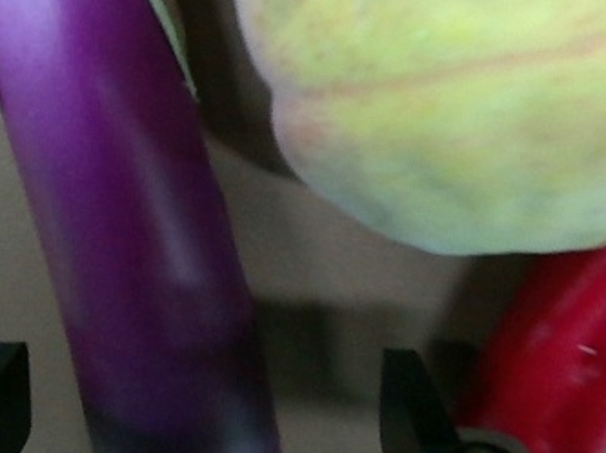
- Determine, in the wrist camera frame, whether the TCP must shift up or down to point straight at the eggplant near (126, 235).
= up
